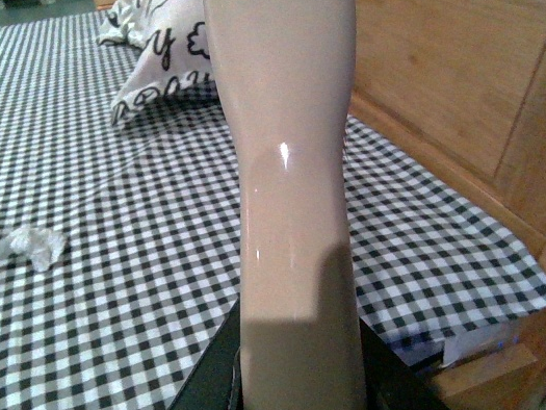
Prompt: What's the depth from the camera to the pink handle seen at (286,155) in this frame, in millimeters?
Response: 87 mm

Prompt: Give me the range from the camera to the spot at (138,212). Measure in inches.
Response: 20.5 in

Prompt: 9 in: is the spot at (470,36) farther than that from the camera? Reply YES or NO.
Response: YES

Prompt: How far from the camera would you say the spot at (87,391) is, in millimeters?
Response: 337 mm

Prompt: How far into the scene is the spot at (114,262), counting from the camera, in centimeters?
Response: 45.2 cm

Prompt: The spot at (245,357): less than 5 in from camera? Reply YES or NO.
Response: YES

